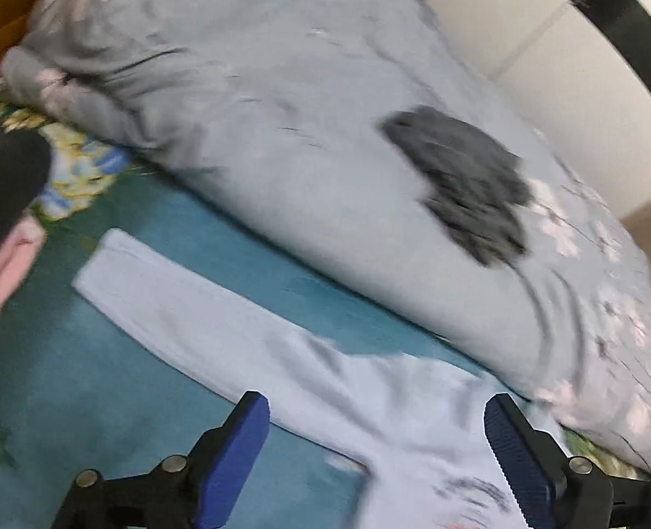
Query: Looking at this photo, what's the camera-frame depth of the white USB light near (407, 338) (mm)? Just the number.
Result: not visible
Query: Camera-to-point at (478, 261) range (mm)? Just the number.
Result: 445
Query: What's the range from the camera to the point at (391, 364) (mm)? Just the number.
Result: 366
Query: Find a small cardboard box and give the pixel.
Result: no small cardboard box visible
